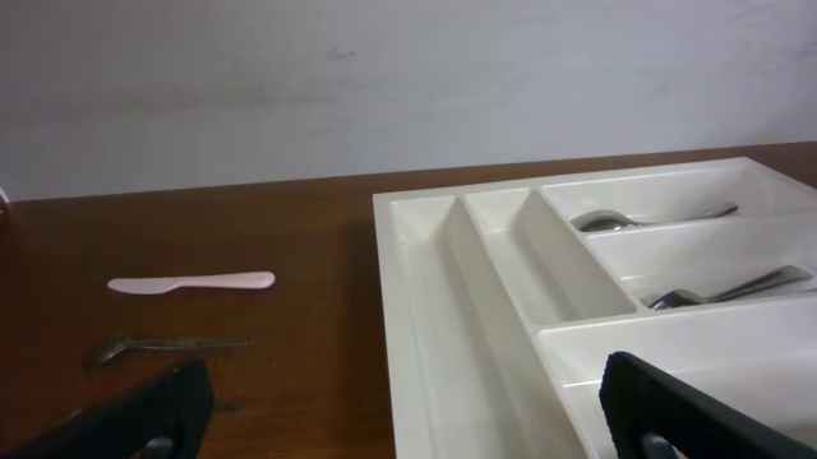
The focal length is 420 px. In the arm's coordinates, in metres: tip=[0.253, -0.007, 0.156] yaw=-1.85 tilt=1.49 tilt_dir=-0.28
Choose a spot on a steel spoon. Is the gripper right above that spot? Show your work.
Steel spoon: at (123, 343)
Where the gripper would land: below the image
Offset right in the image ≈ -0.245 m
Offset up in the image ≈ 0.180 m
Image right, in the arm's axes = (cos(yaw), sin(yaw)) = (cos(-1.85), sin(-1.85)) = (-0.276, -0.961)
Image up, in the arm's axes = (-sin(yaw), cos(yaw)) = (0.961, -0.276)
Move = offset right · image right + offset up · image up = -0.245 · (-0.276, -0.961) + 0.180 · (0.961, -0.276) = (0.241, 0.186) m
Target = tip + move = (0.253, -0.007) + (0.241, 0.186) = (0.494, 0.179) m
Distance to move = √(0.241² + 0.186²) = 0.304 m
Lined up (within 0.02 m)? 0.304 ≥ 0.02, so no
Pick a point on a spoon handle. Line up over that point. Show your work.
Spoon handle: at (787, 274)
Where the gripper would land: below the image
Offset right in the image ≈ 0.331 m
Offset up in the image ≈ 0.230 m
Image right, in the arm's axes = (cos(yaw), sin(yaw)) = (cos(-1.85), sin(-1.85)) = (-0.276, -0.961)
Image up, in the arm's axes = (-sin(yaw), cos(yaw)) = (0.961, -0.276)
Move = offset right · image right + offset up · image up = 0.331 · (-0.276, -0.961) + 0.230 · (0.961, -0.276) = (0.130, -0.382) m
Target = tip + move = (0.253, -0.007) + (0.130, -0.382) = (0.383, -0.389) m
Distance to move = √(0.130² + (-0.382)²) = 0.404 m
Already lined up (within 0.02 m)? 0.404 ≥ 0.02, so no
